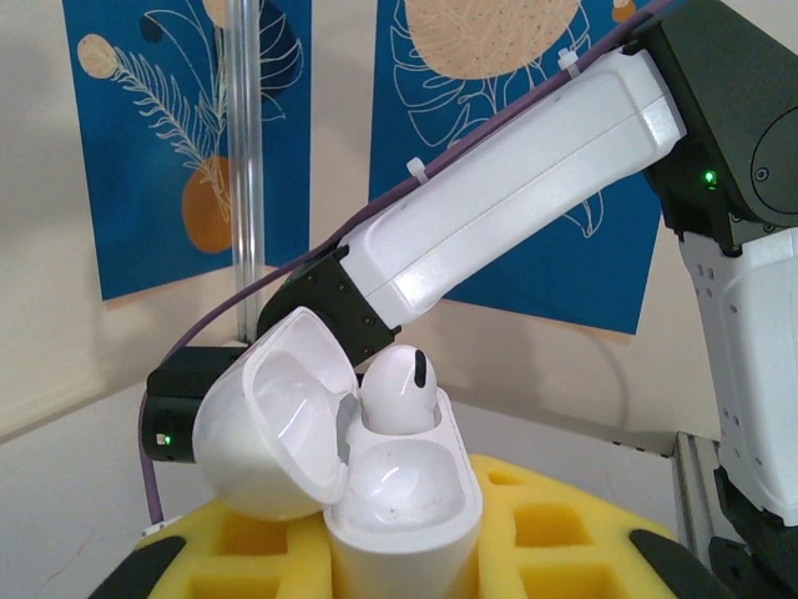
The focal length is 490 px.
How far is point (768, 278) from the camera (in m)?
0.262
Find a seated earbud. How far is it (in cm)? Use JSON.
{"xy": [400, 383], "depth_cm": 8.8}
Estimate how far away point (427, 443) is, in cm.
7.9
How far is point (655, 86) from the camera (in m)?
0.227
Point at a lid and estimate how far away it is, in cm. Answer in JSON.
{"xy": [267, 448], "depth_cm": 6.4}
